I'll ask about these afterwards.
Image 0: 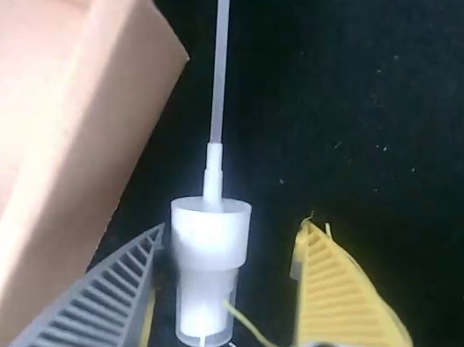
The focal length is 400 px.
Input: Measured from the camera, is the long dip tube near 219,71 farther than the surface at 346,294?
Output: yes
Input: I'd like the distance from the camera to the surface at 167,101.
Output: 13.1 cm
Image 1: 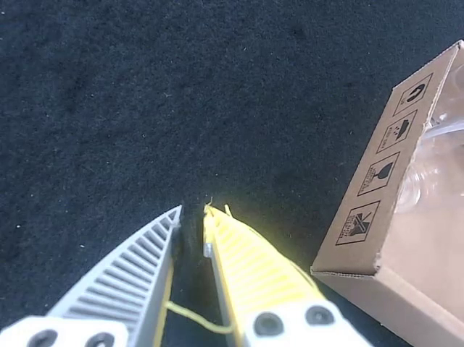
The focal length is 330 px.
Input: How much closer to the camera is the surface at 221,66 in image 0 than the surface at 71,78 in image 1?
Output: 4.9 cm
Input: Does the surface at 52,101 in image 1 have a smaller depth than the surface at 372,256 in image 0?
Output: no
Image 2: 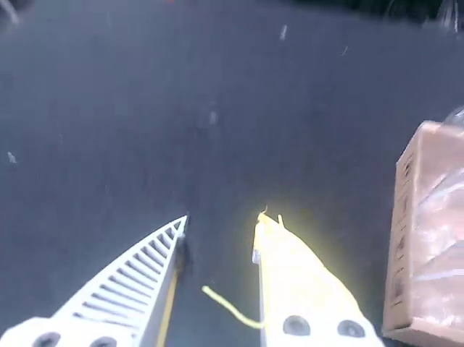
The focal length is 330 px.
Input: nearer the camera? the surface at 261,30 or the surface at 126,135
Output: the surface at 126,135
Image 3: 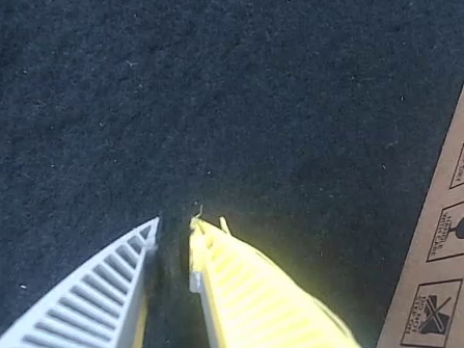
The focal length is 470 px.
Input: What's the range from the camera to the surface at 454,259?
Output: 15.6 cm
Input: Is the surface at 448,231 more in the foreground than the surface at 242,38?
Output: yes
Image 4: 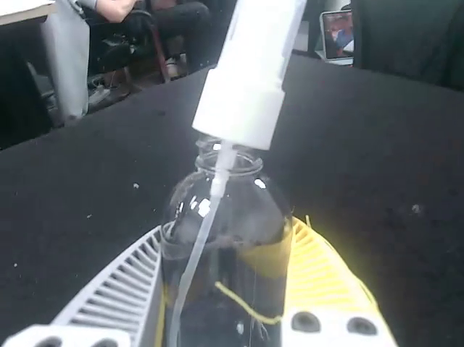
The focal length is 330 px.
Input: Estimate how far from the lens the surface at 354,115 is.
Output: 33.7 cm
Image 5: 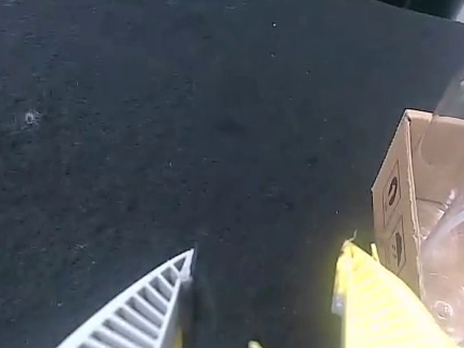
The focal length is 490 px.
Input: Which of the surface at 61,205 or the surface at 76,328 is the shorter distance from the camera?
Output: the surface at 76,328
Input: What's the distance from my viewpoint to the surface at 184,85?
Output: 30.7 cm
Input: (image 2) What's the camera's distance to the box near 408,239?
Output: 20.9 cm
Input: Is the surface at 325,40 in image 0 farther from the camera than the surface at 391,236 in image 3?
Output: no
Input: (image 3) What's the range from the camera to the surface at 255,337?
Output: 9.2 cm
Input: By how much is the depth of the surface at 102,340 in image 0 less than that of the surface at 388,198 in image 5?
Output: 13.4 cm
